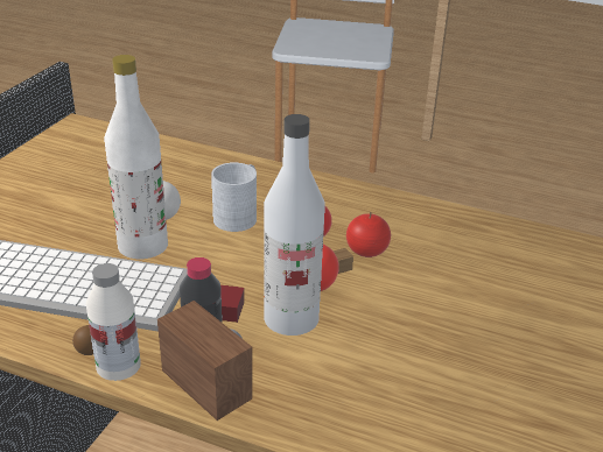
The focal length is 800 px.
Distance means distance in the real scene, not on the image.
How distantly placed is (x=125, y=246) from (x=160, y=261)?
0.056 meters

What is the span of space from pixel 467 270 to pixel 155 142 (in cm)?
49.7

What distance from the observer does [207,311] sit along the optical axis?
983 mm

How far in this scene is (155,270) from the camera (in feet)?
3.820

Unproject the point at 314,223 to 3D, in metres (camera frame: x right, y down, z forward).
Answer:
(0.016, -0.004, 0.989)

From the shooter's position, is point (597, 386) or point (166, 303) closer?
point (597, 386)

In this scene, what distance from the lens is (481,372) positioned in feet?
3.375

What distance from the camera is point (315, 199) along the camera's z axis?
98.4 cm

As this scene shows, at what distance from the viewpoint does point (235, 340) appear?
940 mm

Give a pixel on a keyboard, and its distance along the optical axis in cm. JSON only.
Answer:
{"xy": [22, 275], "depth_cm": 114.4}

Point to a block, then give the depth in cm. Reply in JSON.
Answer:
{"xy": [205, 359], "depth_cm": 91.3}

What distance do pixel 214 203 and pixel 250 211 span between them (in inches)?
2.30

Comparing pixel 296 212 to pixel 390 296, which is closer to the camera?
pixel 296 212

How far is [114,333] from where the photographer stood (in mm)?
958

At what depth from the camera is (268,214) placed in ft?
3.254

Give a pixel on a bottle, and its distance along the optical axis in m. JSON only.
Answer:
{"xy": [134, 169], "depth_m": 1.129}

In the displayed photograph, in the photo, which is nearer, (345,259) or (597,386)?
(597,386)

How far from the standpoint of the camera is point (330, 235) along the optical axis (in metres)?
1.280

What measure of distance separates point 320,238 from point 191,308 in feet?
0.596

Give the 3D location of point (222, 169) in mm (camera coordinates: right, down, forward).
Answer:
(-126, -90, 1288)
